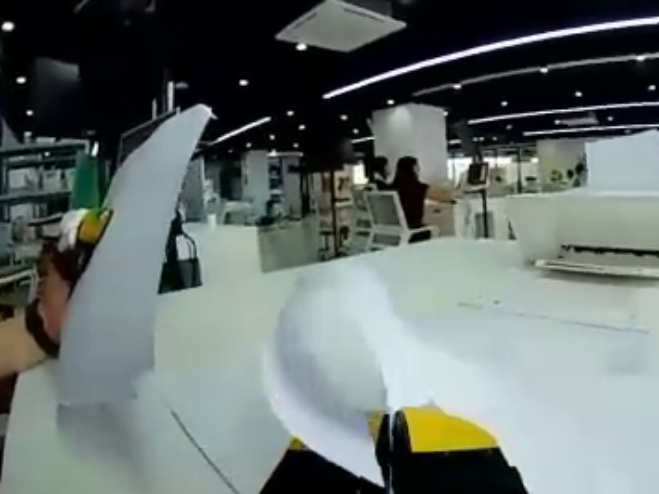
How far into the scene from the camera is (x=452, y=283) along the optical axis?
0.64 meters

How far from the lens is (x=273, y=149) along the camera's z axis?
548.2cm

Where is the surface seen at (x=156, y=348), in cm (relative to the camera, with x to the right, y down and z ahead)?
(-21.5, 12.3, 43.7)

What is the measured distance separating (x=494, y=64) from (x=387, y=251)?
4.85 metres

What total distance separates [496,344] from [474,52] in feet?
14.44

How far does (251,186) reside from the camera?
537.8 centimetres

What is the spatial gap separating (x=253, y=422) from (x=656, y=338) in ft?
1.31

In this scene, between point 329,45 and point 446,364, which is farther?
point 329,45

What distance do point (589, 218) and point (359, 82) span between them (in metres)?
4.96

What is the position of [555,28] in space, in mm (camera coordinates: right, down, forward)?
(2223, -2244, 3023)

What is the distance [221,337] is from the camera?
471mm

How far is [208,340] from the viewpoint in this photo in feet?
1.50

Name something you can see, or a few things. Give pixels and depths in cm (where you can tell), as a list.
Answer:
- white printer [613, 229]: 58.2 cm
- curled white sheet [331, 359]
- bowed sheet [140, 257]

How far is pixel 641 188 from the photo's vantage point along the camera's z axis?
0.68 m

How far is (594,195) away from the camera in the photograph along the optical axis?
576mm

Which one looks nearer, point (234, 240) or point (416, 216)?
point (234, 240)

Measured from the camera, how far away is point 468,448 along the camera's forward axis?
0.08 m

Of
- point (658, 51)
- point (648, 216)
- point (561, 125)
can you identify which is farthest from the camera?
point (561, 125)
